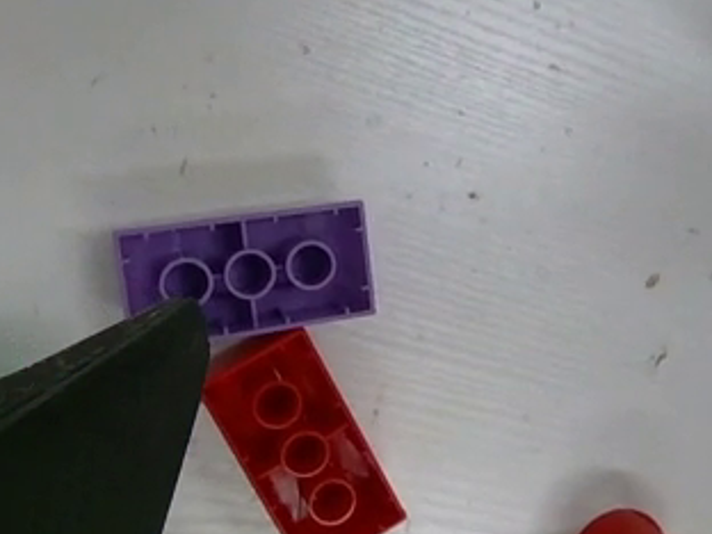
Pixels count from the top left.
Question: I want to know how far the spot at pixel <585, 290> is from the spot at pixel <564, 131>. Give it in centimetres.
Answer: approximately 5.3 cm

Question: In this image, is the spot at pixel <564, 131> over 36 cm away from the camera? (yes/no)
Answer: no

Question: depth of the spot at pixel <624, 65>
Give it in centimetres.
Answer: approximately 27.9 cm

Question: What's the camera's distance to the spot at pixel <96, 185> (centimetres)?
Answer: approximately 25.0 cm

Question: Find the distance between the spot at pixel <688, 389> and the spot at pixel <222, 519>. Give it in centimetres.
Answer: approximately 15.7 cm

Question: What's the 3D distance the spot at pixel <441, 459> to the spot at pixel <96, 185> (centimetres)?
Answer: approximately 12.9 cm

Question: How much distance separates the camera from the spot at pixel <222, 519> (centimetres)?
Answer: approximately 26.9 cm

